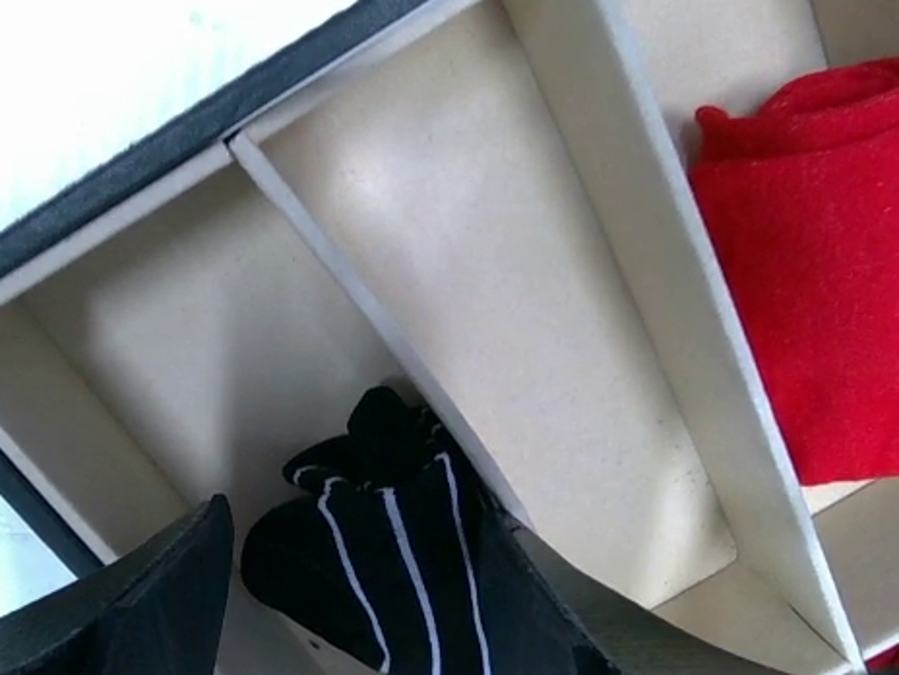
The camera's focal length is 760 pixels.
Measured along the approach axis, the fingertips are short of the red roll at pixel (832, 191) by 3 cm.
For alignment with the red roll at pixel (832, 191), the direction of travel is right.
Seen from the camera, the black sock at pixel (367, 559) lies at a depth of 16 cm.
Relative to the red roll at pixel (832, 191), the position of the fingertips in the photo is lower.
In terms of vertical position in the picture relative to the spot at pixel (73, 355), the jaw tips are further down.
